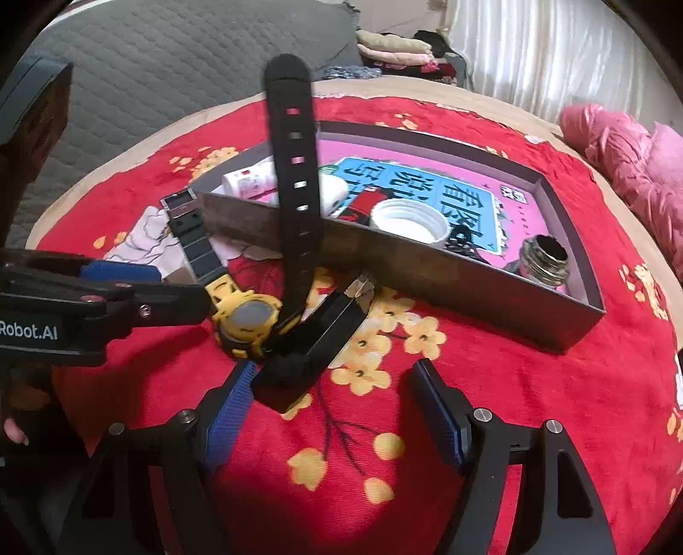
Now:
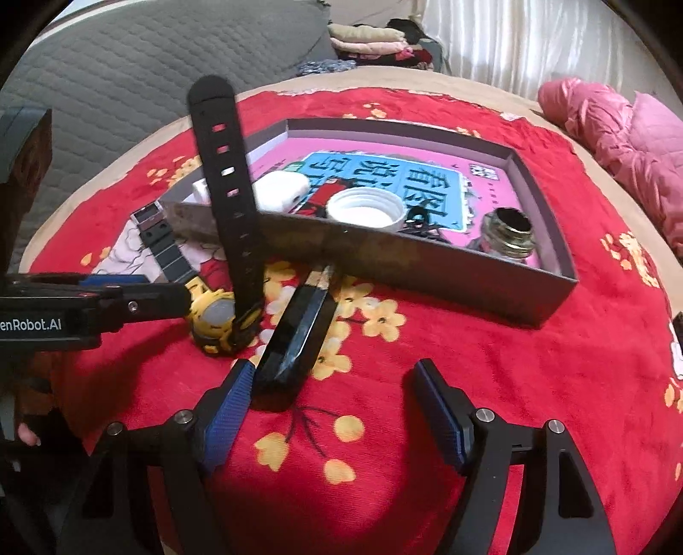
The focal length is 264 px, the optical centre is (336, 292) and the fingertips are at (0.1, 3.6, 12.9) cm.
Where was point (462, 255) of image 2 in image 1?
[501, 277]
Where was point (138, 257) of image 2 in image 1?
[156, 246]
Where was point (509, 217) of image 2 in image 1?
[548, 244]
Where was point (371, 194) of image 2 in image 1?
[413, 207]
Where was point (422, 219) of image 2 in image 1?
[464, 238]
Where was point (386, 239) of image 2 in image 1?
[429, 254]
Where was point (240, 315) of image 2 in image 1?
[281, 321]
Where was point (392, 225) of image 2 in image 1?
[437, 242]
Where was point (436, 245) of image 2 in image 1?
[478, 266]
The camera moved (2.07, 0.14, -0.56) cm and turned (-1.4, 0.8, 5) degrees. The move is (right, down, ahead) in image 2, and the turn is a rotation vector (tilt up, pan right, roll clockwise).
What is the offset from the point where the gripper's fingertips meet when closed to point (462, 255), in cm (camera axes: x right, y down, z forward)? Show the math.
Match in image 1: (501, 277)
Lens distortion: too large to triangulate
Depth by eye: about 11.4 cm
Right of the camera: about 5.9 cm
Down from the camera: about -1.8 cm
Offset = (right, down, depth) - fingertips = (5.9, -1.8, 11.4) - (0.1, 3.6, 12.9) = (5.8, -5.4, -1.5) cm
Would closing now pinch that exact spot? no
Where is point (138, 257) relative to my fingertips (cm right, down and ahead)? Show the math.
Match in image 1: (156, 246)
Lens distortion: too large to triangulate
Depth by eye: about 18.6 cm
Right of the camera: about -17.8 cm
Down from the camera: about -3.1 cm
Offset = (right, down, depth) - fingertips = (-17.8, -3.1, 18.6) - (0.1, 3.6, 12.9) = (-17.9, -6.7, 5.7) cm
Would closing now pinch that exact spot? no
